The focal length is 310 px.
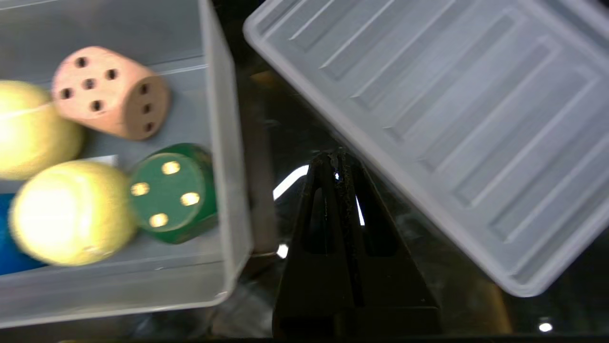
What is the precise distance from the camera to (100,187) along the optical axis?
17.6 cm

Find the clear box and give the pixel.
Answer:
(224, 143)

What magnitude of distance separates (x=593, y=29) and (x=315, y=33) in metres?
0.19

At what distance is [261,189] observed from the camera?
227 millimetres

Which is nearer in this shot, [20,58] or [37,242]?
[37,242]

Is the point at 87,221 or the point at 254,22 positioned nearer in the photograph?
the point at 87,221

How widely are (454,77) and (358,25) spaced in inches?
3.06

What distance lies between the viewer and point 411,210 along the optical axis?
0.21 metres

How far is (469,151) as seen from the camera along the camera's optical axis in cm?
21.0

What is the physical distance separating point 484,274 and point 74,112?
282 millimetres

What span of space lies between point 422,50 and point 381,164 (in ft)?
0.29

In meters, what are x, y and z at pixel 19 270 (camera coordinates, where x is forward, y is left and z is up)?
(0.186, 0.176, -0.059)

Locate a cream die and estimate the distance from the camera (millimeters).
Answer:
[112,92], 183 millimeters

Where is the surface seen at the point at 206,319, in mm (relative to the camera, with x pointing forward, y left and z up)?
(213, 70, -102)

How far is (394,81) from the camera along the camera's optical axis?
0.22 m

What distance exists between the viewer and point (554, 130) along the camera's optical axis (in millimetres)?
207

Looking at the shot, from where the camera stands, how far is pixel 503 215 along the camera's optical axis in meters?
0.20

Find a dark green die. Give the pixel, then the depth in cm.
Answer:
(173, 193), 17.3 cm

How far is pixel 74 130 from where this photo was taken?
0.677ft
